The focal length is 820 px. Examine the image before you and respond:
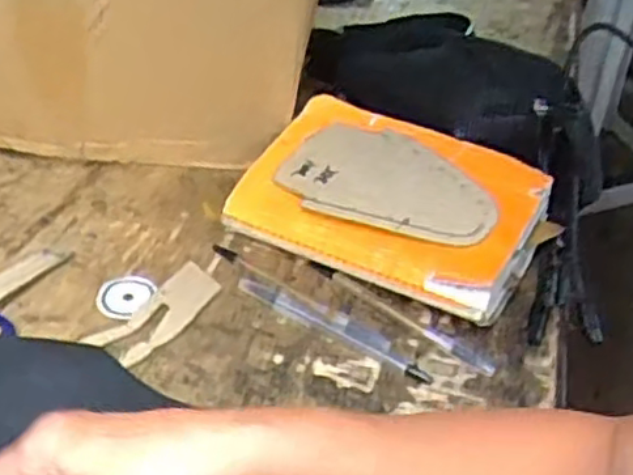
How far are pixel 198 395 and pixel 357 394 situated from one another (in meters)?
0.096

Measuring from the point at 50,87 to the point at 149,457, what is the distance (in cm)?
40.2

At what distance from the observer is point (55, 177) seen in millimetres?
648

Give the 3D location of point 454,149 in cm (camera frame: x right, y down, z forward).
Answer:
(10.1, -6.4, 59.9)

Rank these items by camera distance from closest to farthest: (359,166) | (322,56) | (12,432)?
1. (12,432)
2. (359,166)
3. (322,56)

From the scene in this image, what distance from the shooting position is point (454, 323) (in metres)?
0.536

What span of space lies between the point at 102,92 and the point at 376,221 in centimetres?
25.6

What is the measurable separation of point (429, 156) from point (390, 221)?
7.2 cm

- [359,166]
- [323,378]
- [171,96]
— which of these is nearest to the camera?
[323,378]

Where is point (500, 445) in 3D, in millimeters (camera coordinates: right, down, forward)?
(83, 94, 363)

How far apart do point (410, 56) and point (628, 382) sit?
5.118ft

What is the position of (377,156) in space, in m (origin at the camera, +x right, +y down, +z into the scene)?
(0.044, -0.058, 0.593)

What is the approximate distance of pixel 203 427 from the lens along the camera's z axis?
325 mm

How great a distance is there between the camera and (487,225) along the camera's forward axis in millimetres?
543

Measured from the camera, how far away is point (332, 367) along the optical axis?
0.509 metres

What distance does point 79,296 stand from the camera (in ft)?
1.790

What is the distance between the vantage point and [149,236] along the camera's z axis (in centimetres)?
59.5

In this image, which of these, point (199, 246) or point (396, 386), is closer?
point (396, 386)

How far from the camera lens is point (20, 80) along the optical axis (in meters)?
0.623

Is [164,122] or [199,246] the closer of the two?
[199,246]

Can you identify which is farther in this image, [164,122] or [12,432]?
[164,122]

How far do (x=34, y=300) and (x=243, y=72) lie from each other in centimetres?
24.5

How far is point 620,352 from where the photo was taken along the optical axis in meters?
1.990
